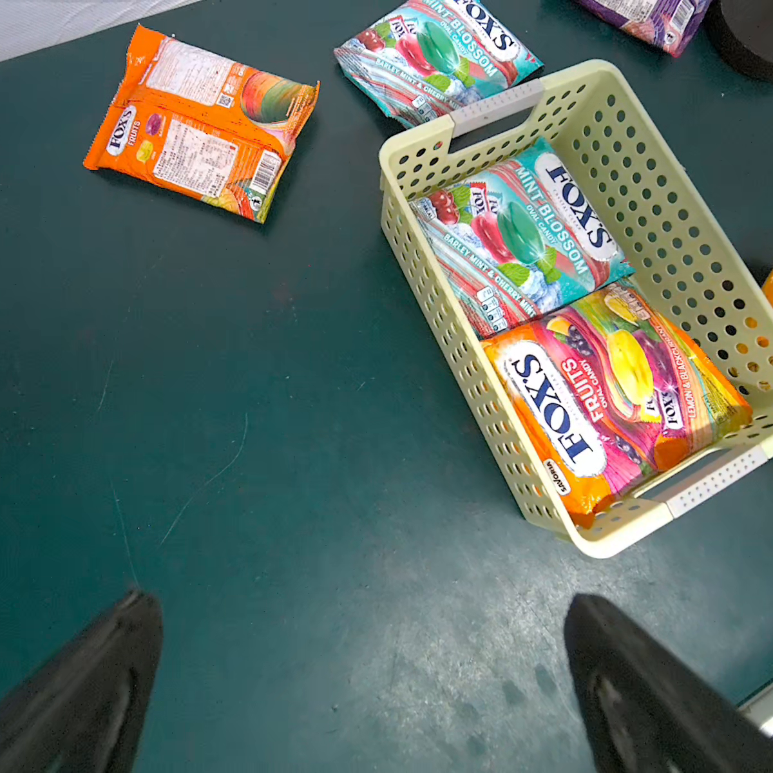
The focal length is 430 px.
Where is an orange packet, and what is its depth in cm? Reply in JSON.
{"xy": [205, 119], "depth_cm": 37.1}
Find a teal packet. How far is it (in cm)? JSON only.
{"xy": [437, 57], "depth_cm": 40.4}
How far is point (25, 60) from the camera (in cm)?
39.6
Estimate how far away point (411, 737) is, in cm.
30.5
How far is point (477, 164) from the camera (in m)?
0.37
